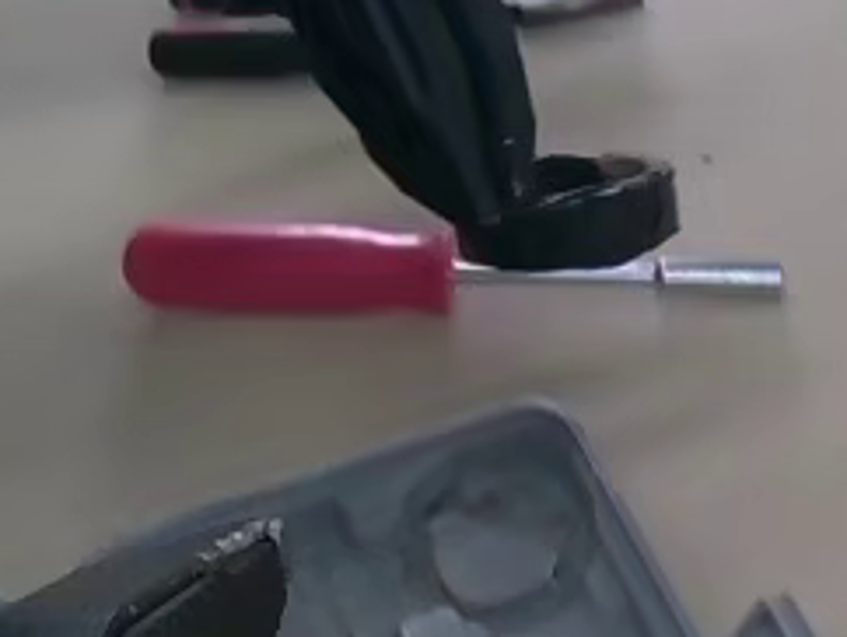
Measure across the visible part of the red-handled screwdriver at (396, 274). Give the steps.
Actual span ≈ 17.0 cm
Endpoints: (124, 261), (777, 293)
Span in pixels = √((777 - 124)² + (293 - 261)²) = 654 px
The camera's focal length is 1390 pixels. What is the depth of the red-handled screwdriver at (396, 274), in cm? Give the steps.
Depth = focal length · actual span / span in pixels = 1390 · 17.0 / 654 = 36.1 cm
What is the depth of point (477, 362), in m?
0.35
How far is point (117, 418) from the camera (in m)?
0.35
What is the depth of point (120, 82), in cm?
42.9
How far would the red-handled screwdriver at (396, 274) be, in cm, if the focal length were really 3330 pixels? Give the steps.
Depth = focal length · actual span / span in pixels = 3330 · 17.0 / 654 = 86.6 cm
